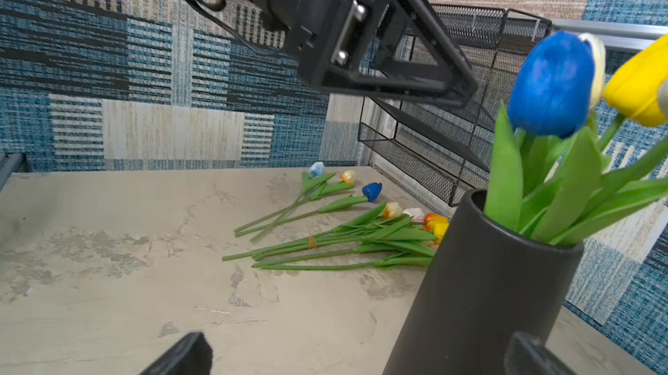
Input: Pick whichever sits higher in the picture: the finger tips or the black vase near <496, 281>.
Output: The black vase near <496, 281>.
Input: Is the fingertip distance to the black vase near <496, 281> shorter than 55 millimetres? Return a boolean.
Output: False
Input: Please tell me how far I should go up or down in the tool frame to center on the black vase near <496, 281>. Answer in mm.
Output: Down: 38 millimetres.
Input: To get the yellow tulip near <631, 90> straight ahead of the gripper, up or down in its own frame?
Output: Up.
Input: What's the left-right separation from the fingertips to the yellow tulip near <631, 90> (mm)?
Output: Right: 147 millimetres.
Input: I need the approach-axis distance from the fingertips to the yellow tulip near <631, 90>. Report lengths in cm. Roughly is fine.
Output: About 10 centimetres.
